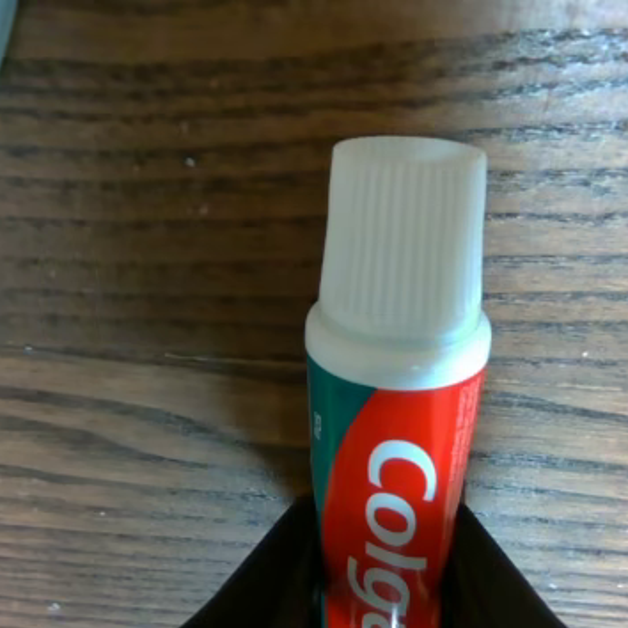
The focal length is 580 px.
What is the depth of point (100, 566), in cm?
10.2
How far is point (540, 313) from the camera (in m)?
0.081
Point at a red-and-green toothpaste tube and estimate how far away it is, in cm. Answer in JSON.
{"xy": [400, 334], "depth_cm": 6.2}
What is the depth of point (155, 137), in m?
0.072
